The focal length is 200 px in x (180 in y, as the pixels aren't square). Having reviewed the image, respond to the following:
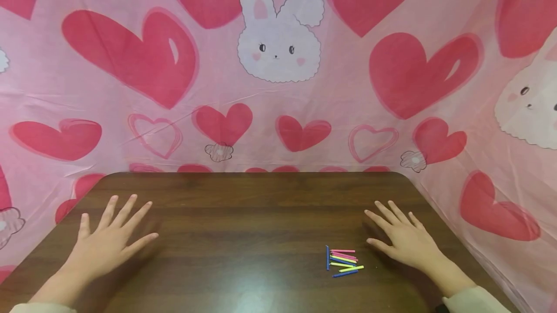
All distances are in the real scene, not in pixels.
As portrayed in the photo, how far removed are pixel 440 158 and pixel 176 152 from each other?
764 millimetres

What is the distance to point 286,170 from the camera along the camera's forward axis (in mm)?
683

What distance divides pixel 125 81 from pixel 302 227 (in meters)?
0.586

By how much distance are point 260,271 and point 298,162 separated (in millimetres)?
359

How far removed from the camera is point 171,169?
653 mm

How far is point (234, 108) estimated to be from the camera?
519mm

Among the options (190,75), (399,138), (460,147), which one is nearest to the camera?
(190,75)

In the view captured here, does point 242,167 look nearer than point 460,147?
No

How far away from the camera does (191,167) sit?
0.649 metres

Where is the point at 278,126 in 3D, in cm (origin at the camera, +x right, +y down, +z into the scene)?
(-0.1, -9.1, 56.0)

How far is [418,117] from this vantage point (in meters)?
0.554

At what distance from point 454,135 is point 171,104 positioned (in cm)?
72.4

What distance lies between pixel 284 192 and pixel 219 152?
0.239 meters

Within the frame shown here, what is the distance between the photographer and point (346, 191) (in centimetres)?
63.7

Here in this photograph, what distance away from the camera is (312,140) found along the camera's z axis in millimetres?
593

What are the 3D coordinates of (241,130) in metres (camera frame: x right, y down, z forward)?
(-0.106, -0.077, 0.570)

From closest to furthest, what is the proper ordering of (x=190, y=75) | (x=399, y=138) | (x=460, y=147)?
(x=190, y=75), (x=460, y=147), (x=399, y=138)

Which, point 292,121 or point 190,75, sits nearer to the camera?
point 190,75

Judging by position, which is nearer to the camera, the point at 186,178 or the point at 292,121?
the point at 292,121

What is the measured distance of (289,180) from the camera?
66.0 cm

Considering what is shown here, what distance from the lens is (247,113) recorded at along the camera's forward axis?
1.737 ft

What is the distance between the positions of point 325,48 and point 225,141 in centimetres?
36.4

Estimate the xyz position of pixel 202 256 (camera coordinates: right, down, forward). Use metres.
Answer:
(-0.169, 0.250, 0.446)
